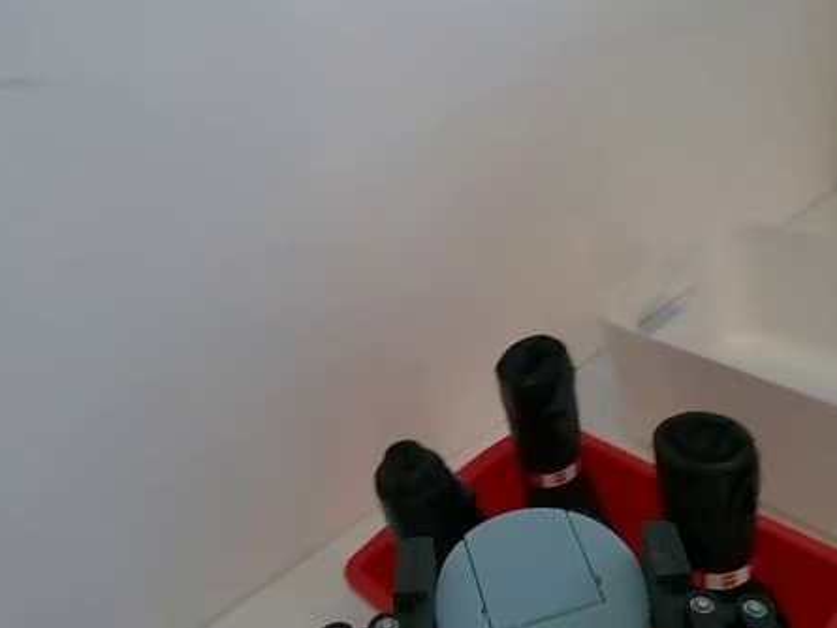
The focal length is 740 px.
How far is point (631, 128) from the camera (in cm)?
65.3
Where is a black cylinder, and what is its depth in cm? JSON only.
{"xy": [427, 501], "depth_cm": 35.4}
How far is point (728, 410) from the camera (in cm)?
48.3
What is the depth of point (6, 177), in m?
0.354
